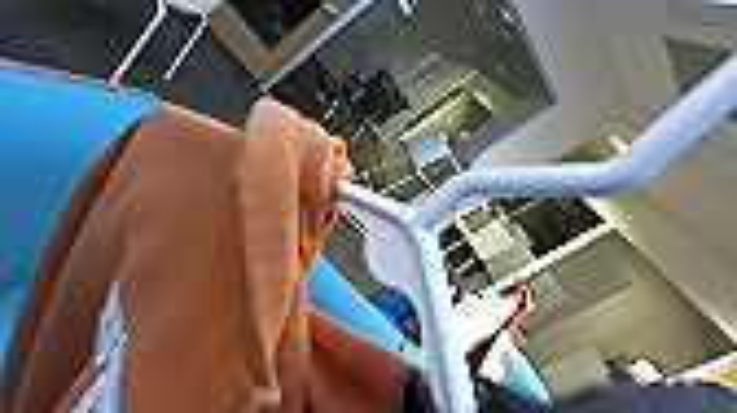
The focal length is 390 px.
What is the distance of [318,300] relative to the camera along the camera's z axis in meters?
0.753

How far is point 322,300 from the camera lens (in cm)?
75.4

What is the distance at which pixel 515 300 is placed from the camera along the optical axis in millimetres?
1492

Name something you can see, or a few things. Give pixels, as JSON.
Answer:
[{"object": "hanger", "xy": [427, 252]}]
